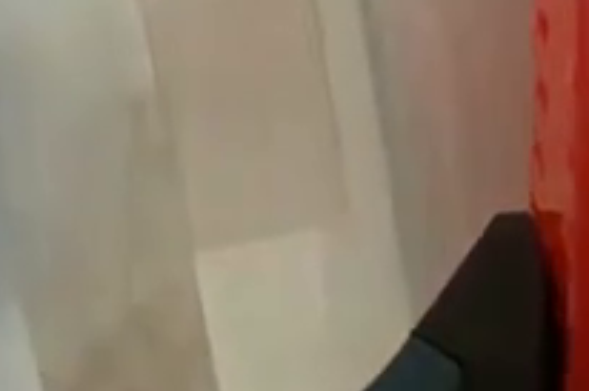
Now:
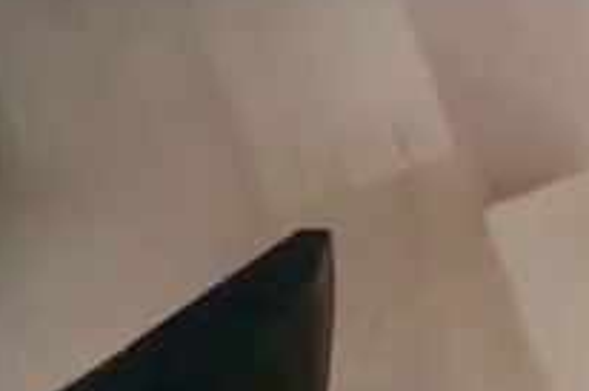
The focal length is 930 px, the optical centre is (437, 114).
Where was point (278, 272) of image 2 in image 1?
on the gripper
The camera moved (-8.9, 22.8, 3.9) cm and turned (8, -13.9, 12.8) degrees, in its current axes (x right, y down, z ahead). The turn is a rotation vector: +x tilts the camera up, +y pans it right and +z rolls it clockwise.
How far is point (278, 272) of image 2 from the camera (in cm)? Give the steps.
Same point in image 1: it moves with the camera, so can't triangulate
Depth ≈ 8.8 cm
